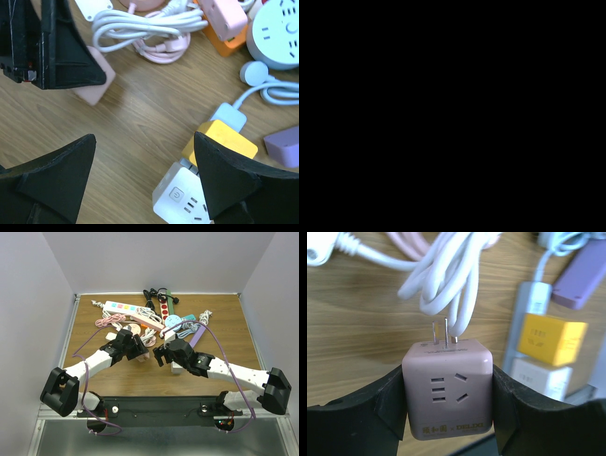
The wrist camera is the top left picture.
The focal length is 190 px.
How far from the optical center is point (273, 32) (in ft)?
0.819

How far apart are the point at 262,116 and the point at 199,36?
169 mm

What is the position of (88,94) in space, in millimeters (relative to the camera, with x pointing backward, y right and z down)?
(-229, -77, -23)

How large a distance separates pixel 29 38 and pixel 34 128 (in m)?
0.185

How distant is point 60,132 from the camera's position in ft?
0.985

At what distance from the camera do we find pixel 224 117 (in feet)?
0.885

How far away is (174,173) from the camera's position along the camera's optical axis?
211mm

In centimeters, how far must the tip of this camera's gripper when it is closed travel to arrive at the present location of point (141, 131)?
14.8

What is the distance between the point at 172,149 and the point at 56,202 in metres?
0.217

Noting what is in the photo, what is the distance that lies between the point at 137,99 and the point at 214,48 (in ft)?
0.521

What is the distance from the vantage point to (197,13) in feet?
0.834

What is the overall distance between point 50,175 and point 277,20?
316 millimetres

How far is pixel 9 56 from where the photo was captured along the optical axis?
0.541 ft

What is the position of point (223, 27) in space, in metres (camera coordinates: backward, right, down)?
(-0.250, 0.099, -0.117)

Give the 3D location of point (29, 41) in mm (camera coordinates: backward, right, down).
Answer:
(-167, -111, -66)

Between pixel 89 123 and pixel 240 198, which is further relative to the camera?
pixel 89 123

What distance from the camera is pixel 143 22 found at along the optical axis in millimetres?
245

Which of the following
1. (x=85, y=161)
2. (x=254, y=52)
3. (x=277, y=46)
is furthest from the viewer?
(x=254, y=52)

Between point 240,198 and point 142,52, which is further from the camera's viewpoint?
point 142,52

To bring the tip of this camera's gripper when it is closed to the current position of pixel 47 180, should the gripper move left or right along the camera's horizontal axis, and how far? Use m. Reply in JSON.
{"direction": "left", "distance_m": 0.042}

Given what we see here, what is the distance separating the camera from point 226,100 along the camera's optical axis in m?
0.301

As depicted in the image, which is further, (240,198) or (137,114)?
(137,114)

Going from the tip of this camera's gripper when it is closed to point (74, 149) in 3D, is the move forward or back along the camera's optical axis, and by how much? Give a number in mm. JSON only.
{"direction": "back", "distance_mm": 36}

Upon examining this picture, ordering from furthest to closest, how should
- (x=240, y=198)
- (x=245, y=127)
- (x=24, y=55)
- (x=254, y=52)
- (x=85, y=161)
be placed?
(x=245, y=127), (x=254, y=52), (x=24, y=55), (x=85, y=161), (x=240, y=198)

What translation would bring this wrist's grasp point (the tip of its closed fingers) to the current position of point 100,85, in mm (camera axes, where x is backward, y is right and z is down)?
(-86, -59, -54)

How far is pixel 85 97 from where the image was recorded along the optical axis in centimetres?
22.7

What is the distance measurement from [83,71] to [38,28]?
5.7 centimetres
